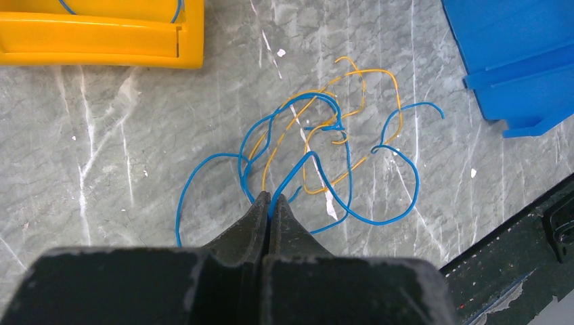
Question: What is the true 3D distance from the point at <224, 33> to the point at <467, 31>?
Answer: Approximately 0.242 m.

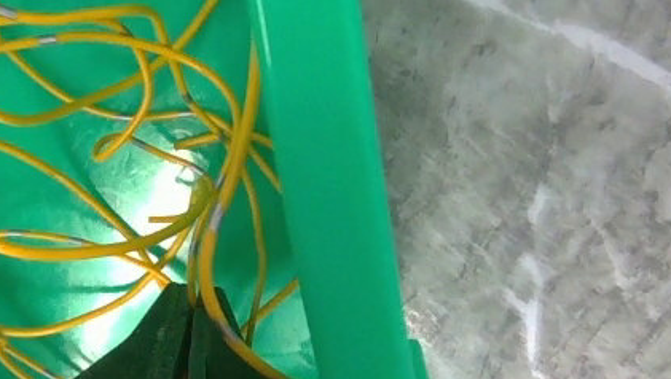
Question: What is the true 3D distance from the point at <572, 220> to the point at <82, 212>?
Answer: Approximately 0.109 m.

